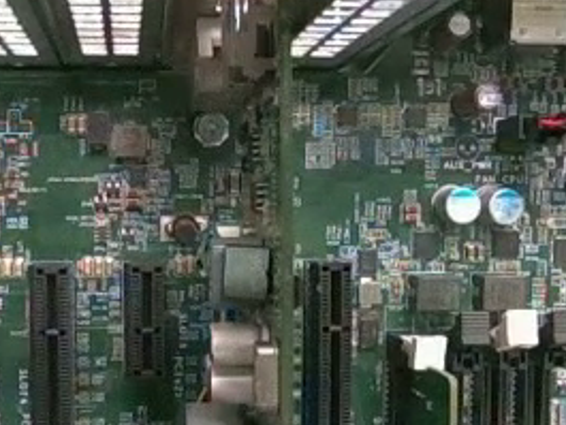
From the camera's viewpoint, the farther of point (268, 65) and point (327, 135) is point (327, 135).
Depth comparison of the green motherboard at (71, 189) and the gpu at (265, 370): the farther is the green motherboard.
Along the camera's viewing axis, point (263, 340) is 5 inches out.
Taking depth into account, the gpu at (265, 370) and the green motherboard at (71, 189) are 3 inches apart.
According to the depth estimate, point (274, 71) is 5 inches from the camera.
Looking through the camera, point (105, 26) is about 6 inches away.
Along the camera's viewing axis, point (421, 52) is 8 inches out.
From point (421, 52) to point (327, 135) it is 1 inch.
